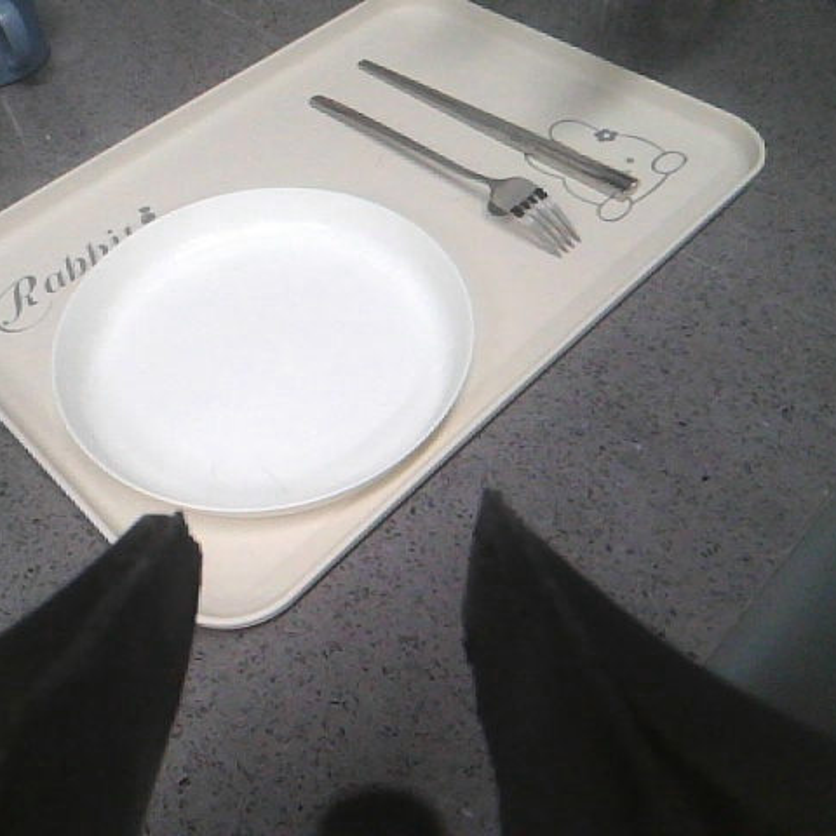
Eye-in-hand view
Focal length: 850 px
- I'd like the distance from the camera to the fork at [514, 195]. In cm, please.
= 43.5
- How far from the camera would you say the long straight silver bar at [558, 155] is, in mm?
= 460
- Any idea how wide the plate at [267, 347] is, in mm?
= 181
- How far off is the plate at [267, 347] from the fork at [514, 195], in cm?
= 15.3
